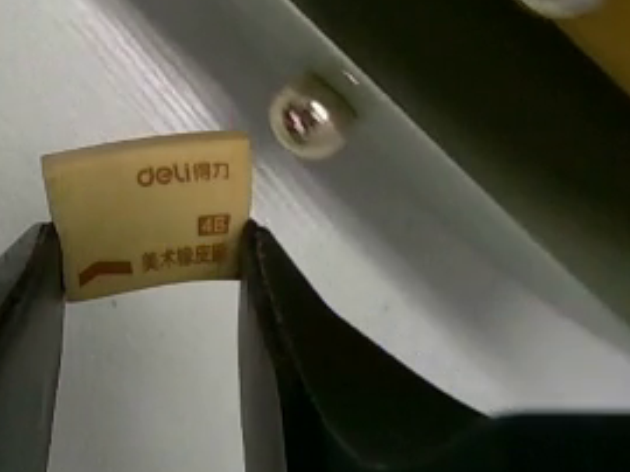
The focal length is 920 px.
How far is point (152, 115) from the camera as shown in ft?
0.97

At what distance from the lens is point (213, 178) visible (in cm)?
14.2

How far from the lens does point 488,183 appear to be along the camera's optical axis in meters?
0.22

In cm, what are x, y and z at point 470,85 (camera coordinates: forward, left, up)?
(21.8, -3.6, 3.6)

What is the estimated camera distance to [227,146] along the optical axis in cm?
14.1

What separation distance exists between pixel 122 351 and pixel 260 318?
0.619 feet

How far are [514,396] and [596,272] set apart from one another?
0.11 m

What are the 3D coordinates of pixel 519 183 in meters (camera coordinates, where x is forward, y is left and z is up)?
(0.224, -0.048, 0.013)

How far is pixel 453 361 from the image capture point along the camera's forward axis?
324 mm

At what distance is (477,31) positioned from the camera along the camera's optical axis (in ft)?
0.71

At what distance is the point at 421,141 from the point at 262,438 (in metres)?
0.12

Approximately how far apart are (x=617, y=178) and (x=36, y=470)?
158 millimetres

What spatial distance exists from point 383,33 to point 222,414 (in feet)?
0.49

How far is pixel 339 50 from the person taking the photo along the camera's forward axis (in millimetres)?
211

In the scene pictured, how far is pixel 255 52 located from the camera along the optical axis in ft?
0.98

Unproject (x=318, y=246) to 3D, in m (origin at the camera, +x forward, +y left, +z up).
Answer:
(0.310, 0.000, -0.003)

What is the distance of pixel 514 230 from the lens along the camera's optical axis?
229 mm
